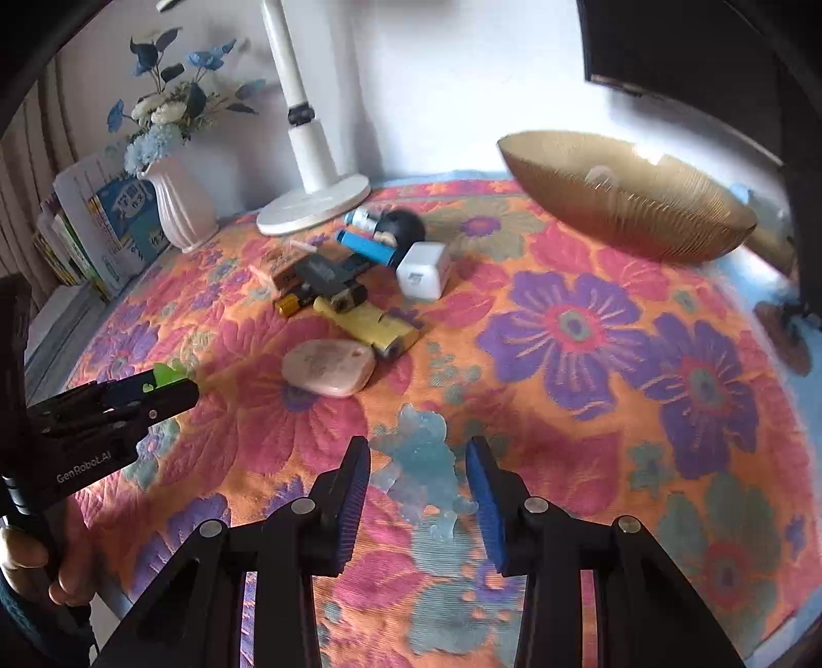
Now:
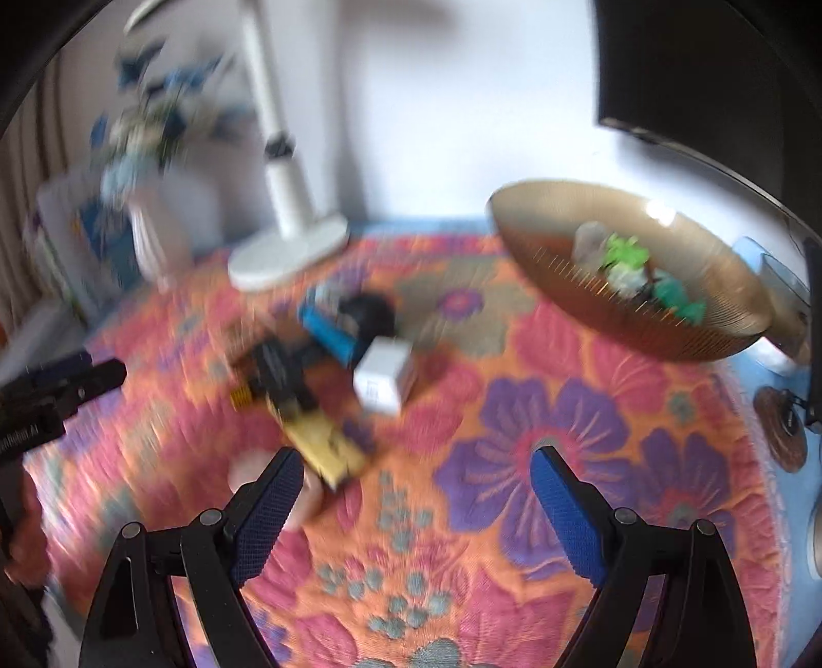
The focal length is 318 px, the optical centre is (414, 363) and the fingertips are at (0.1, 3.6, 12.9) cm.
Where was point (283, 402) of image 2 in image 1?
[336, 294]
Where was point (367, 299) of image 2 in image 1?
[401, 215]
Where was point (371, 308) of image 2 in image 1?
[405, 223]
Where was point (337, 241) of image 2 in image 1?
[361, 191]
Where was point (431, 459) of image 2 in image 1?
[472, 329]
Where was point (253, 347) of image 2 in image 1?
[297, 262]
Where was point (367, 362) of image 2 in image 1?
[407, 259]
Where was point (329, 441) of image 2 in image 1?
[379, 320]
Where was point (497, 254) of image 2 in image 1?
[508, 192]
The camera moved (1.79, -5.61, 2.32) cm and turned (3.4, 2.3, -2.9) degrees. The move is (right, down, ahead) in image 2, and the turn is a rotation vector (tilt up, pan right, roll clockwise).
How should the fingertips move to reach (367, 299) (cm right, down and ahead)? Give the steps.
In image 1: (401, 215)
Lens distortion: too large to triangulate
Depth ≈ 20.0 cm
Right of the camera ≈ -3.1 cm
Down from the camera ≈ -4.2 cm
From the fingertips = (right, down, depth) − fingertips = (-3.1, -4.2, 20.0) − (0.1, 3.6, 12.9) = (-3.2, -7.8, 7.1) cm
Between the fingers? no
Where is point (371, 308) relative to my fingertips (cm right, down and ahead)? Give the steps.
In image 1: (405, 223)
Lens distortion: too large to triangulate
Depth ≈ 19.8 cm
Right of the camera = (x − centre x) × depth / focal length = (371 − 414) × 19.8 / 318 = -2.7 cm
Down from the camera = (y − centre y) × depth / focal length = (308 − 363) × 19.8 / 318 = -3.4 cm
From the fingertips = (right, down, depth) − fingertips = (-2.7, -3.4, 19.8) − (0.1, 3.6, 12.9) = (-2.8, -7.0, 6.9) cm
Between the fingers? no
